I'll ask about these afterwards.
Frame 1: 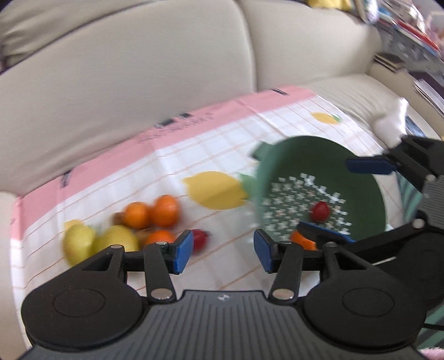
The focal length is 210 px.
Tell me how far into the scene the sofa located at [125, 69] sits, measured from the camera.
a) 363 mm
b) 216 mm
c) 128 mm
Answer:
a
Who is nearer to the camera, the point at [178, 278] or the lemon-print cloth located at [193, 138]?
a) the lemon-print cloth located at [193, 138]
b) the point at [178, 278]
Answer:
b
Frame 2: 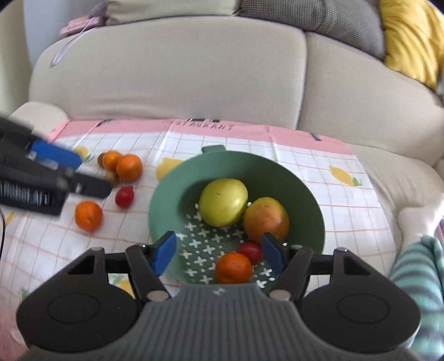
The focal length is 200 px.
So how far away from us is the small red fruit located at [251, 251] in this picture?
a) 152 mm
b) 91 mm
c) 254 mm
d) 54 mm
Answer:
c
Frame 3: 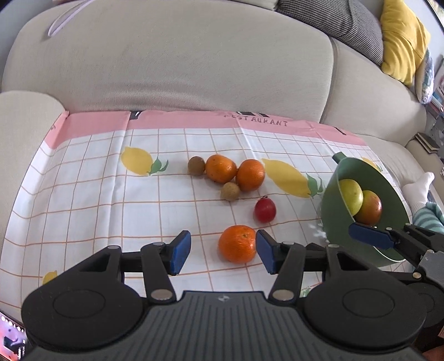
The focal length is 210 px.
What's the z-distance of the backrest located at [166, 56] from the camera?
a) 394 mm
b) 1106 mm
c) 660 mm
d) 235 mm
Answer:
a
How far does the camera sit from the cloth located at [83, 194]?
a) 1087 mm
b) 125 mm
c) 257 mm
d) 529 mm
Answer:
c
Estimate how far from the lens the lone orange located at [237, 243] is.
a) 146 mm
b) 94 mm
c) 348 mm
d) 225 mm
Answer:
d
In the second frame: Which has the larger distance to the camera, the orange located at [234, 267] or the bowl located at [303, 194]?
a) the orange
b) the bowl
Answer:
b
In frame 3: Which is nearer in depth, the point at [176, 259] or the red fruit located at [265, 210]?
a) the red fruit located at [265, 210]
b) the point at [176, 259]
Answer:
b
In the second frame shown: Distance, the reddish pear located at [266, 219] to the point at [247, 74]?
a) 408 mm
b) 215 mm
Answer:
a
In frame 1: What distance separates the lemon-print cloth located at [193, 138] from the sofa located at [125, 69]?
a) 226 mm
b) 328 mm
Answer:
a
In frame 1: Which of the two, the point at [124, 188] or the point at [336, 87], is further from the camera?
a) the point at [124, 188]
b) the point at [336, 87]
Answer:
b
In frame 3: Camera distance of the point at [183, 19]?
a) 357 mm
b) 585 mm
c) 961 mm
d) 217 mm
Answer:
a
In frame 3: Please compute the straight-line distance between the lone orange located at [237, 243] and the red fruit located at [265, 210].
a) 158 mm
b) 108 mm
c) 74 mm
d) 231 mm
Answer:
c
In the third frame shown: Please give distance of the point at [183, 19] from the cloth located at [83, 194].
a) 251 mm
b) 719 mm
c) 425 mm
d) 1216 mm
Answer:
c
